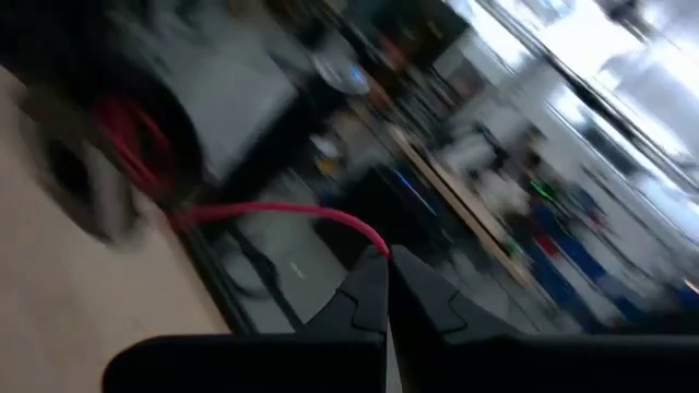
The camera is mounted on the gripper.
farther object (the point at <394, 108> | the point at <151, 334>) = The point at <394, 108>
camera-to-point at <458, 191> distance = 238 cm
sensor-to-point at <72, 311> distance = 32 cm
the point at <268, 218>–the point at <493, 271> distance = 156 cm
